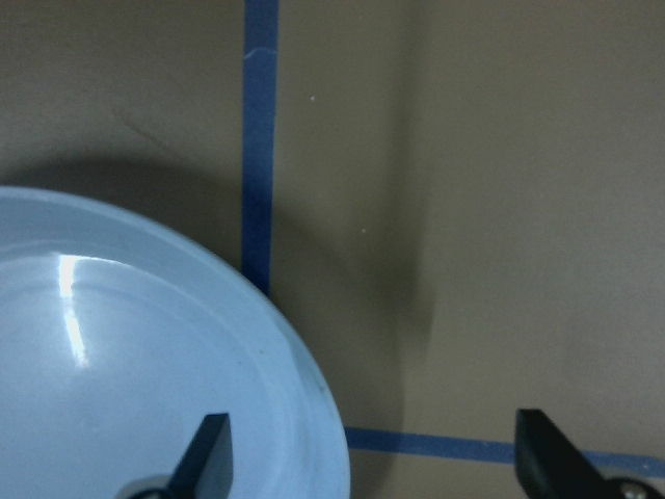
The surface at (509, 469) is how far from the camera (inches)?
That's 7 inches.
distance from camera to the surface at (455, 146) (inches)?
That's 6 inches.
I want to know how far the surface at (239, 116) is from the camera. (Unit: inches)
Roughly 6 inches from the viewpoint.
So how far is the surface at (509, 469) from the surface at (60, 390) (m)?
Close to 0.17 metres.
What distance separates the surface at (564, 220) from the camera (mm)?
Around 155 millimetres.
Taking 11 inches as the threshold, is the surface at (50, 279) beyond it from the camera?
No
